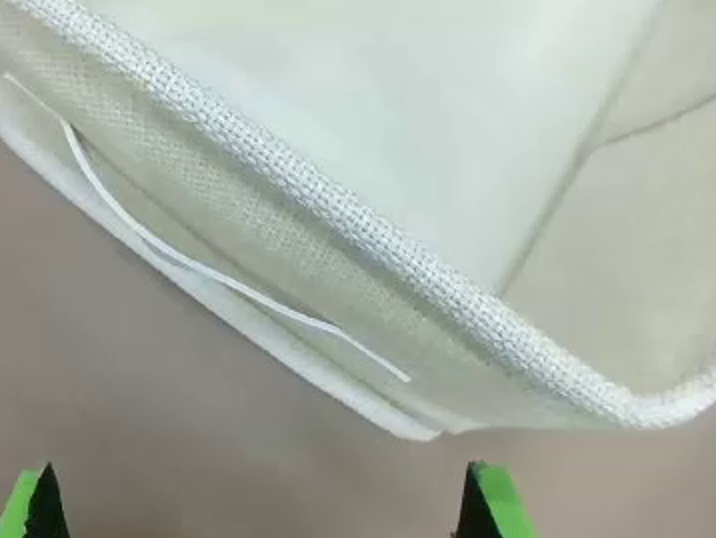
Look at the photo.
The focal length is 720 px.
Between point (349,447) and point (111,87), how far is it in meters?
0.167
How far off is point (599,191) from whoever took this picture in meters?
0.261
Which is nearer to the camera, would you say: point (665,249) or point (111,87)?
point (111,87)
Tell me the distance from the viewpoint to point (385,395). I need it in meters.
0.233
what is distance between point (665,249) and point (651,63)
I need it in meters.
0.144
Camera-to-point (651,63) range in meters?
0.294
